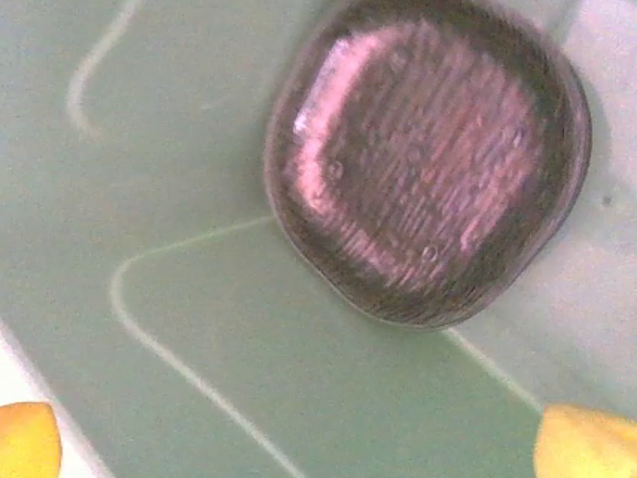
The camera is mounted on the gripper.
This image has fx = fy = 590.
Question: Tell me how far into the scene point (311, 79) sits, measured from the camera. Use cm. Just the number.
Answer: 29.2

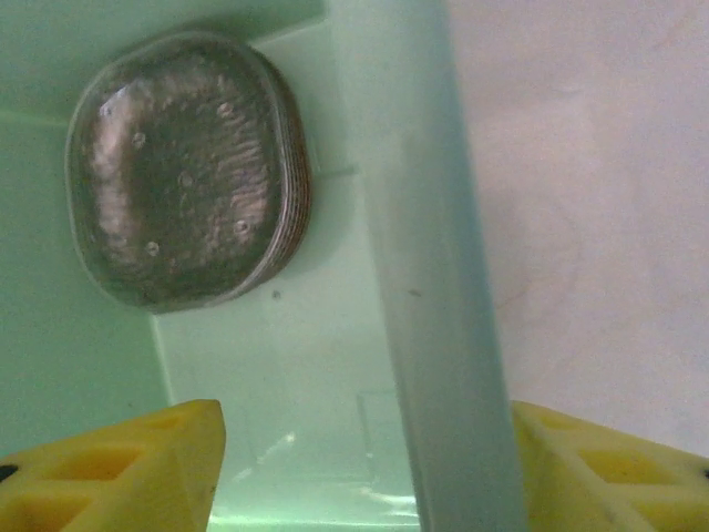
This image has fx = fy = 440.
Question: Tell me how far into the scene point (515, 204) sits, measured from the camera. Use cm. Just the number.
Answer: 22.8

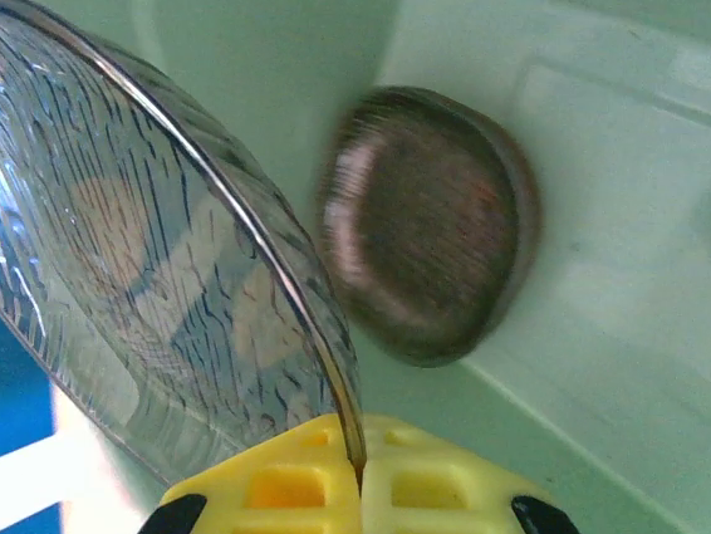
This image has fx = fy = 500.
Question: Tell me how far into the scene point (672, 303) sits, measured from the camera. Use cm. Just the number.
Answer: 22.5

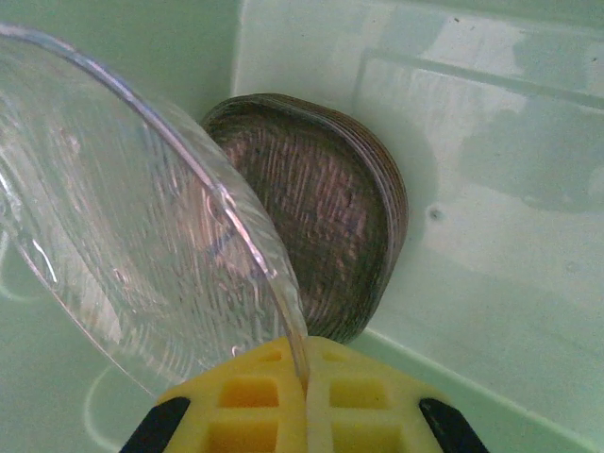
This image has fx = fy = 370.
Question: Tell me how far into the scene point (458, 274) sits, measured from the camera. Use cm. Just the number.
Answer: 21.6

